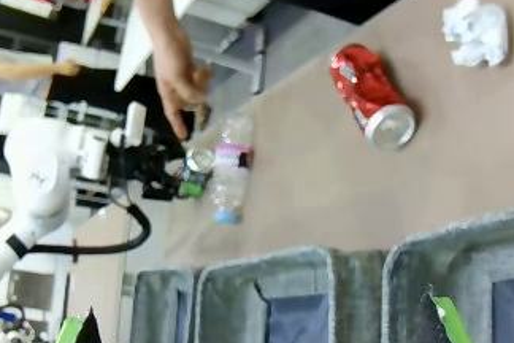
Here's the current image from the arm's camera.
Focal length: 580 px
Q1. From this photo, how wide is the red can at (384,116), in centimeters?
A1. approximately 5.0 cm

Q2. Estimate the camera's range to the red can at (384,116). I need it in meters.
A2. approximately 0.528 m

